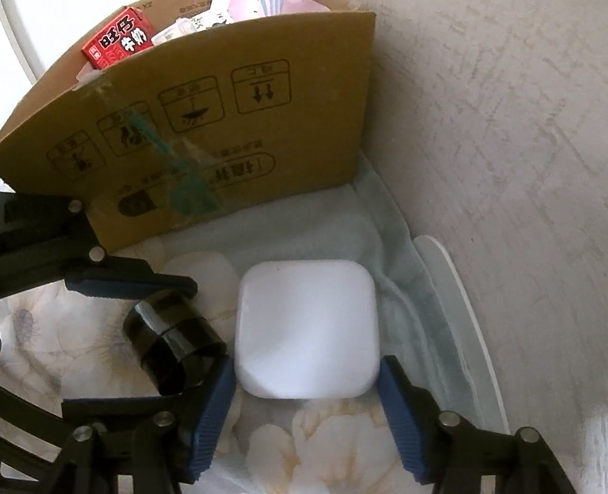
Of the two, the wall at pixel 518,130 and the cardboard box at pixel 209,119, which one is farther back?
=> cardboard box
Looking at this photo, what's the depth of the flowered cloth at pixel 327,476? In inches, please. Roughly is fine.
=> 4
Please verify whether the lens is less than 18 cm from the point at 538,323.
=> yes
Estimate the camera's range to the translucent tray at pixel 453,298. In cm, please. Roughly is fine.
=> 11
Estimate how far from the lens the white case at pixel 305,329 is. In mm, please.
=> 115
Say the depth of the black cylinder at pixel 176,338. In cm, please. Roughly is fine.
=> 10
